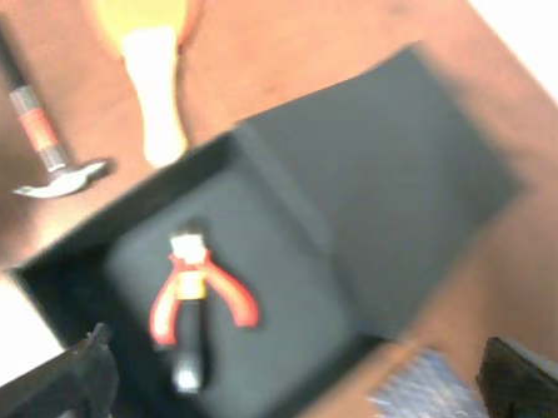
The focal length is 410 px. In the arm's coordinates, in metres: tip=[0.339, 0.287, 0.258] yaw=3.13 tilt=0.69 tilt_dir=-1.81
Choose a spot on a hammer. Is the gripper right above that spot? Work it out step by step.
Hammer: pixel (68, 177)
Where the gripper would land: (238, 334)
Error right in the picture ~ -0.152 m
Error up in the picture ~ 0.132 m
Picture right, in the arm's axes = (cos(yaw), sin(yaw)) = (cos(3.13), sin(3.13)) = (-1.000, 0.012)
Picture up, in the arm's axes = (-sin(yaw), cos(yaw)) = (-0.012, -1.000)
Move = error right * picture right + error up * picture up = -0.152 * (-1.000, 0.012) + 0.132 * (-0.012, -1.000) = (0.150, -0.134) m
Goal = tip + move = (0.339, 0.287) + (0.150, -0.134) = (0.489, 0.153) m
Distance to move = sqrt(0.150**2 + (-0.134)**2) = 0.201 m
Lined up (within 0.02 m)? 0.201 >= 0.02, so no
